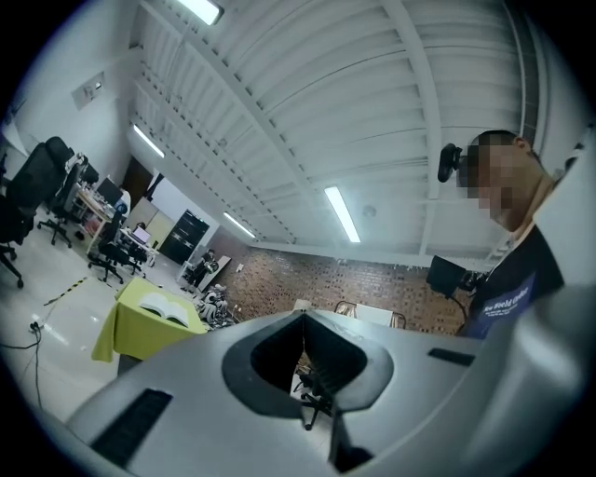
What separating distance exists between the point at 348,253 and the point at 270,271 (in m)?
2.262

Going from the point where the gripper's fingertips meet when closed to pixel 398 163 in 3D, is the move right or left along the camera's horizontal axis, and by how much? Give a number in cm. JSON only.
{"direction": "right", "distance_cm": 116.4}

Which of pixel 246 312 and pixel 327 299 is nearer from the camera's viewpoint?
pixel 327 299

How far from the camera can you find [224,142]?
2.023 m

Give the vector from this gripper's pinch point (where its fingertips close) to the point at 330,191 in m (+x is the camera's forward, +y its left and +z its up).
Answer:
(1.542, -0.352, 0.644)

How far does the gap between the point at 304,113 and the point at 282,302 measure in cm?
354.0

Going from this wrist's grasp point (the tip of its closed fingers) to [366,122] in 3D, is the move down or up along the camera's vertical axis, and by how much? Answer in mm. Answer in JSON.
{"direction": "up", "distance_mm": 1306}

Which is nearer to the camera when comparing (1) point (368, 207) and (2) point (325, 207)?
(1) point (368, 207)

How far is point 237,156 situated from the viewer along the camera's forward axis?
2.250 m

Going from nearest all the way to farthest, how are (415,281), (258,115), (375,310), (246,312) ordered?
(258,115) → (375,310) → (415,281) → (246,312)

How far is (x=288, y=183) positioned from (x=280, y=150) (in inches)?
29.66

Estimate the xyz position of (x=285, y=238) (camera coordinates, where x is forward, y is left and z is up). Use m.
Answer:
(4.059, 0.444, 0.045)

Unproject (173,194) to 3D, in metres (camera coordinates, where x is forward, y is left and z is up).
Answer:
(6.485, 7.562, 2.706)

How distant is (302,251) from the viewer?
12.603 feet

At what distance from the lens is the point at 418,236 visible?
2.119m

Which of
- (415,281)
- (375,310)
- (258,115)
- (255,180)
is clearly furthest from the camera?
(255,180)

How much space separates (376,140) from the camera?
1276 mm

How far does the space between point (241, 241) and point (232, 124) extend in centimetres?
502.2

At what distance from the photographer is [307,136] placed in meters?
1.562

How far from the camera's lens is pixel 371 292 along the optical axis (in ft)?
7.661

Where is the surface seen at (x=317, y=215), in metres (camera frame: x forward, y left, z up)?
(2.535, -0.299, 0.438)

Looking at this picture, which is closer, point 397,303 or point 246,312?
point 397,303

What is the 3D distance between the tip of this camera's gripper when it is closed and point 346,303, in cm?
231.5

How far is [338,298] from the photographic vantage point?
8.442 ft

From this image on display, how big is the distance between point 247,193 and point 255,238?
2549 millimetres

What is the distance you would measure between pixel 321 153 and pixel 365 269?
2.239 m

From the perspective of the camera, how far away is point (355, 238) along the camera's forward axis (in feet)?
7.459
